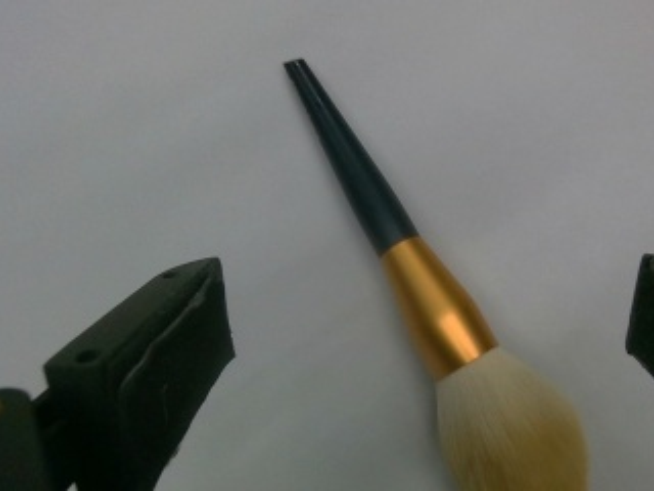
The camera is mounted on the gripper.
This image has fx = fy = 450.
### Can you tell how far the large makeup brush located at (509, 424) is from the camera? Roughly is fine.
12 centimeters

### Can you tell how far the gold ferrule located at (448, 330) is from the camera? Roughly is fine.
14 centimeters

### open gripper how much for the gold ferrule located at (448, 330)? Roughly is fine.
2 centimeters

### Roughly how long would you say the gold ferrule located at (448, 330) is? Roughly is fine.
4 centimeters

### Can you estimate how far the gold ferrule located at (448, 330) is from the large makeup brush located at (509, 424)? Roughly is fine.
3 centimeters

